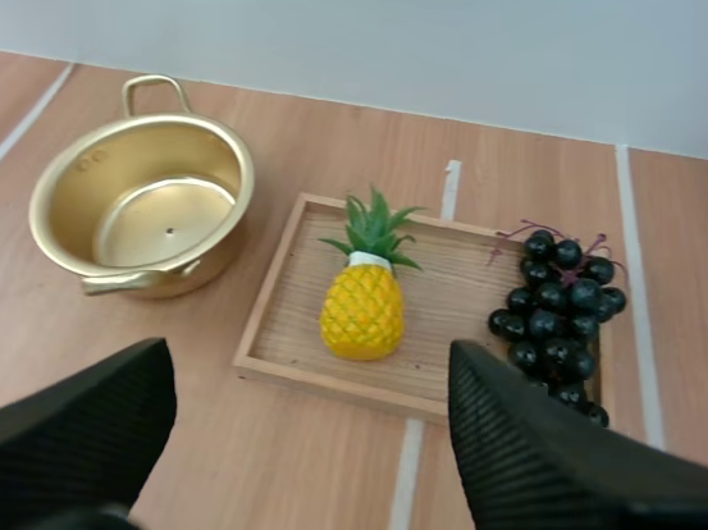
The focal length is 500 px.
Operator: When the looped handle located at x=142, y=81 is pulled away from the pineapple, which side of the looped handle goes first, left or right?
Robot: Left
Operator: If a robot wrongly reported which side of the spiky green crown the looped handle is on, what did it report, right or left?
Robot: Right
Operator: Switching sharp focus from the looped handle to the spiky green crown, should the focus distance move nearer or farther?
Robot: Nearer
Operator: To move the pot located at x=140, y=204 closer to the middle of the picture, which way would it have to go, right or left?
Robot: Right
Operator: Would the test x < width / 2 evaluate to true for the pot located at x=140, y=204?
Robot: Yes
